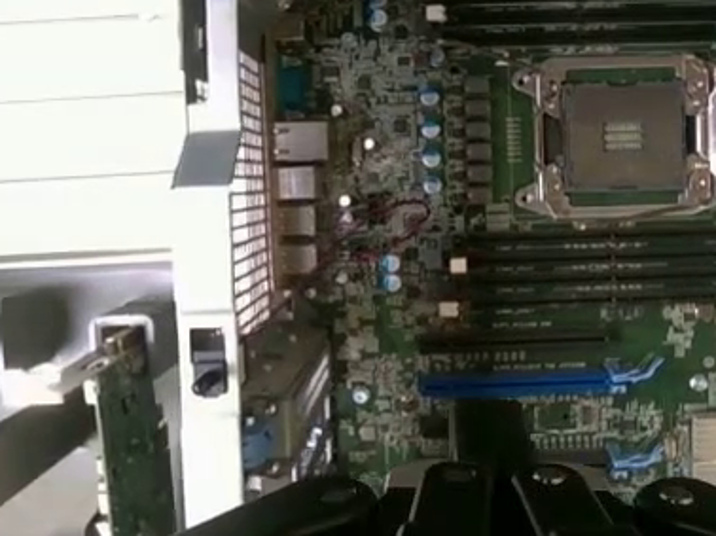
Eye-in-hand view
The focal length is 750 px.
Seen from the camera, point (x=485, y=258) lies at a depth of 35 cm.
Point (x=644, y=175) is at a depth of 34 cm.
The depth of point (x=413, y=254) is 36 cm.
